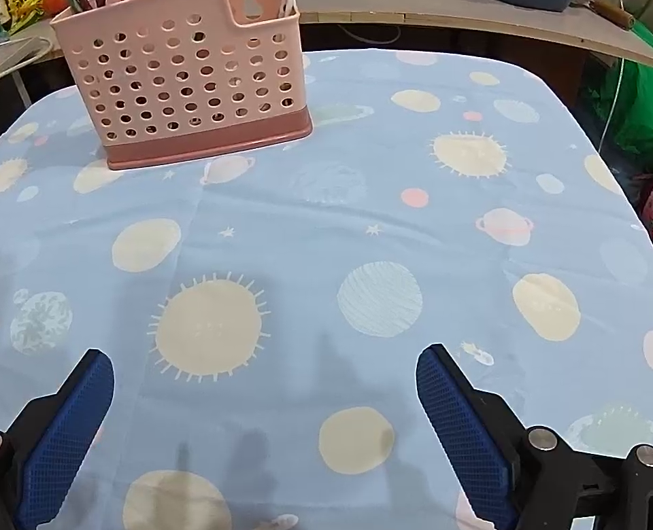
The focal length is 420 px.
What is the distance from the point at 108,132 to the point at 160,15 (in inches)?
4.55

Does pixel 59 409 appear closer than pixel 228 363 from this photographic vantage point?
Yes

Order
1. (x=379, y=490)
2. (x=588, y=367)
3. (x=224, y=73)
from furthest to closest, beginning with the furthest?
1. (x=224, y=73)
2. (x=588, y=367)
3. (x=379, y=490)

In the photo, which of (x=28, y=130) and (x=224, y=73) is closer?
(x=224, y=73)

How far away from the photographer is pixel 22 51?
0.448 m

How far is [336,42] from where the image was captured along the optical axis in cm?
52.8

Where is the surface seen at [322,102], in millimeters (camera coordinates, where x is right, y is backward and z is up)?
(-1, -372, 150)

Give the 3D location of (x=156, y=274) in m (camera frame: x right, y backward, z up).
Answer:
(-0.106, -0.251, -0.007)

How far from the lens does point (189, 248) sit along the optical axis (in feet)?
0.864

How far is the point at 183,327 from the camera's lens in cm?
22.7

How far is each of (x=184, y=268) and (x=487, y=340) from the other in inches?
7.26

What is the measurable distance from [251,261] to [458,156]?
0.184m

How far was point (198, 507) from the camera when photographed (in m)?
0.165

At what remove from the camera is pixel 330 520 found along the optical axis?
0.532ft

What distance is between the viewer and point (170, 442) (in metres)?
0.185

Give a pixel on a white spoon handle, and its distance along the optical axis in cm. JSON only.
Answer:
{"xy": [288, 2], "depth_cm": 27.8}

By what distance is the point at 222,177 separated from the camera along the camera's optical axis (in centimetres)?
30.7

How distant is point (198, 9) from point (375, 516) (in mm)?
313
